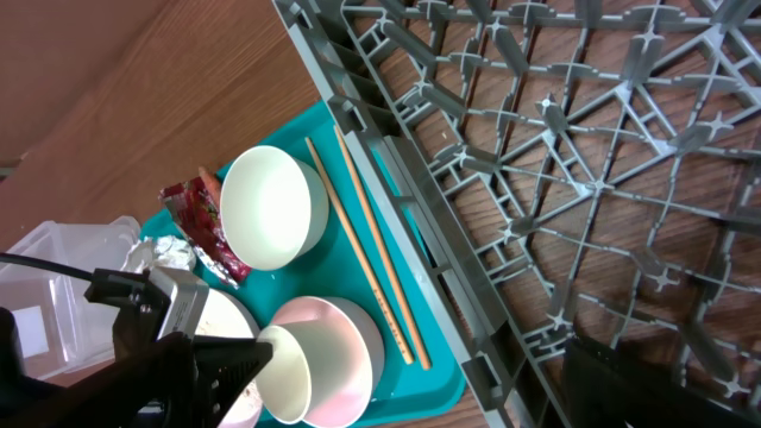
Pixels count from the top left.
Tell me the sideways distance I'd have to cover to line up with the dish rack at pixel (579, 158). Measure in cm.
14.0 to the right
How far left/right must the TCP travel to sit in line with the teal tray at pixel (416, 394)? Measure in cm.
3.5 to the right
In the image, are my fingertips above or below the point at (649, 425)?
above
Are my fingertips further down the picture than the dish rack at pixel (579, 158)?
yes
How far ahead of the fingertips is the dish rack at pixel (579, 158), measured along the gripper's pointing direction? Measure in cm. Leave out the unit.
18.8
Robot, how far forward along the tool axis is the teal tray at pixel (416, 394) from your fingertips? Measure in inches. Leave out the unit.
7.0
